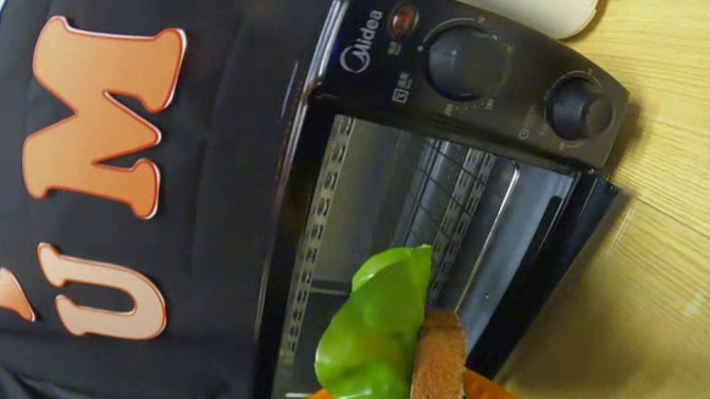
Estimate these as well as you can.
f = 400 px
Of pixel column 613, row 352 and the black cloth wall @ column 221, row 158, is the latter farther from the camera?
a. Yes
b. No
a
